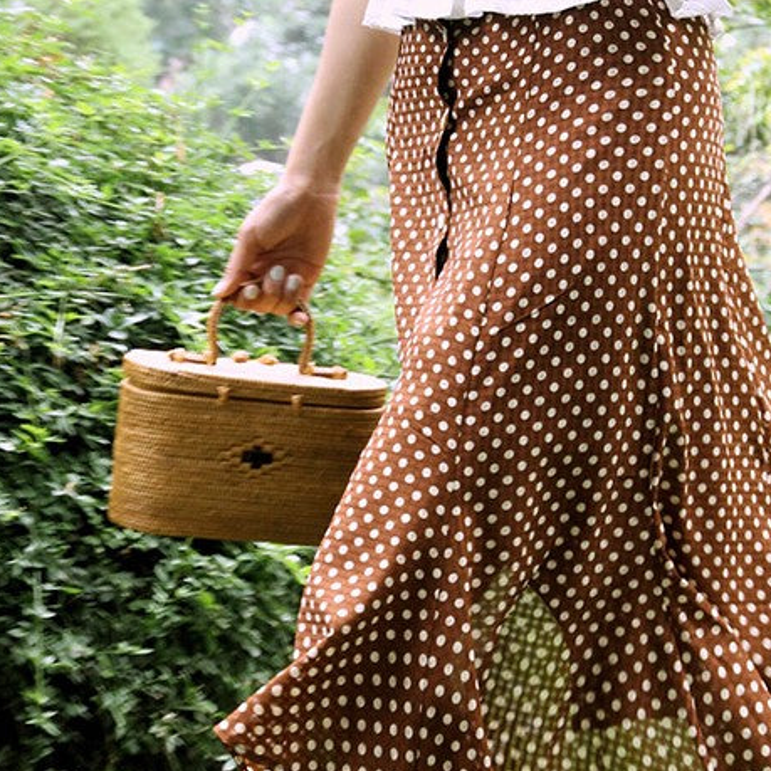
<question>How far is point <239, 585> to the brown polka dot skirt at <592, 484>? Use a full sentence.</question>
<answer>The actual distance between point <239, 585> and the brown polka dot skirt at <592, 484> is close to 63 cm.</answer>
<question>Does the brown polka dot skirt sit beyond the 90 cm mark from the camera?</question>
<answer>yes</answer>
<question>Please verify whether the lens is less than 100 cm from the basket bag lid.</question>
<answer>no</answer>
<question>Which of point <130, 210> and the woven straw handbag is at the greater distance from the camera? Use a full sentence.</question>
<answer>Comparing point <130, 210> with the woven straw handbag, the object at greater depth is point <130, 210>.</answer>
